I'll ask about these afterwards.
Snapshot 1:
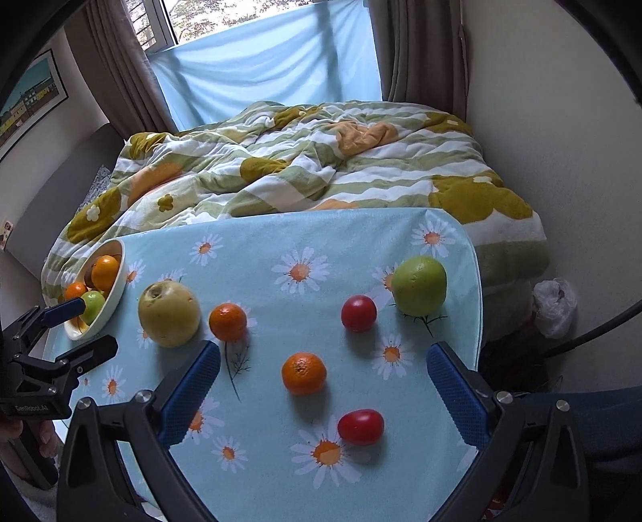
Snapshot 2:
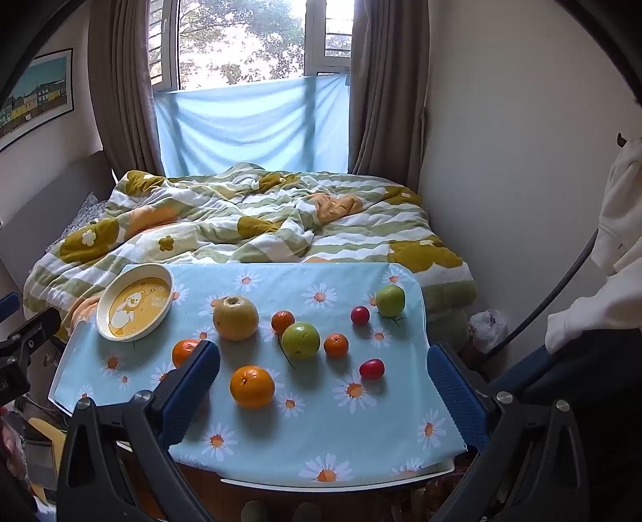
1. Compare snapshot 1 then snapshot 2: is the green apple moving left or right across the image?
Left.
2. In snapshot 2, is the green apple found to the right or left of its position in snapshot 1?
Left.
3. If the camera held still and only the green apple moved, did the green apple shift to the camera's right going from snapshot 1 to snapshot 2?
No.
